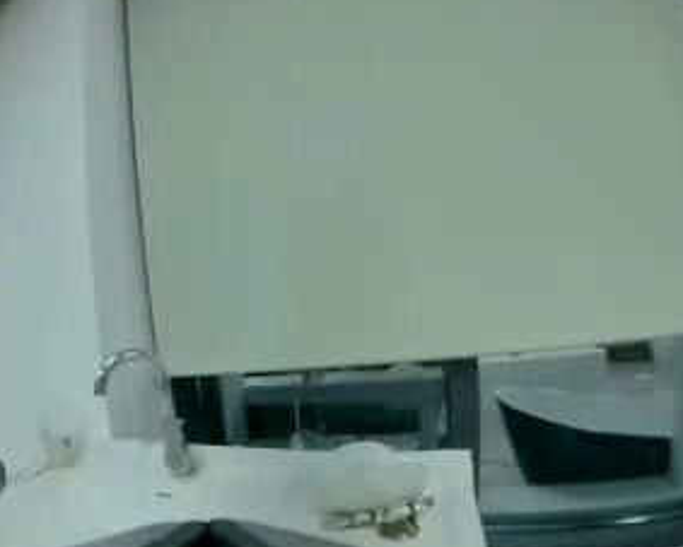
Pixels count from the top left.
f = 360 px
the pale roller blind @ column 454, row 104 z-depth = 0.768 m
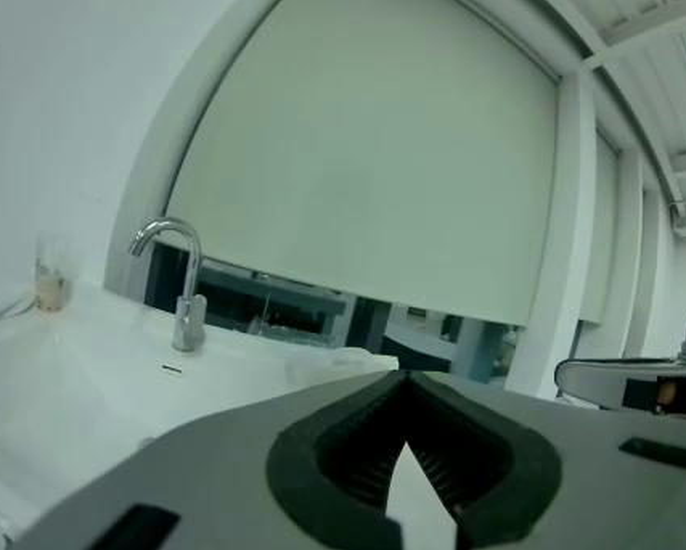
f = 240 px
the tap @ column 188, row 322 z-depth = 0.443 m
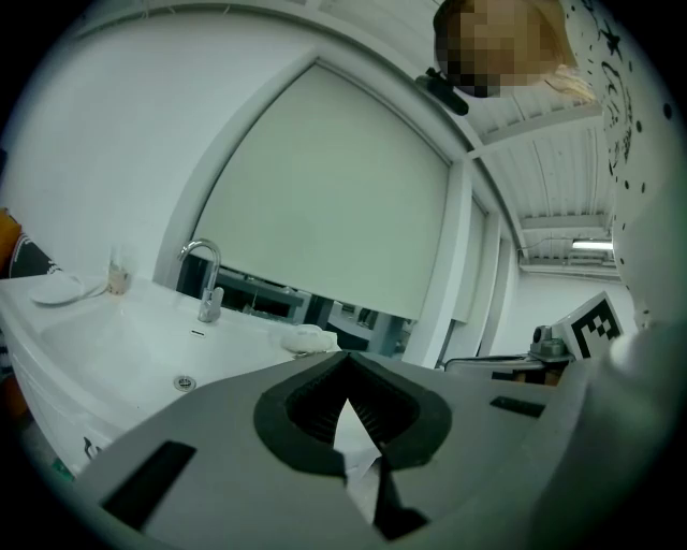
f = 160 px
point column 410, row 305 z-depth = 1.131 m
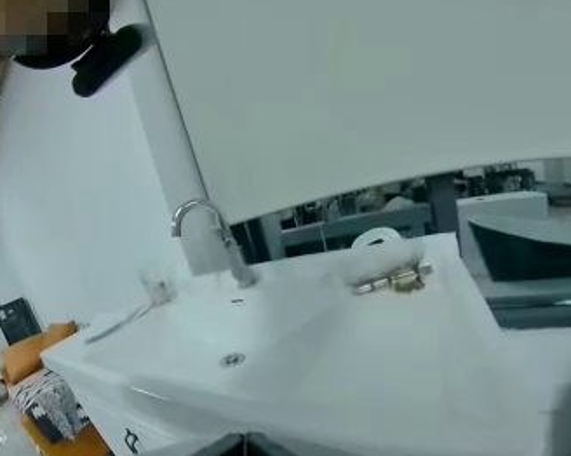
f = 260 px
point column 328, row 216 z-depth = 1.423 m
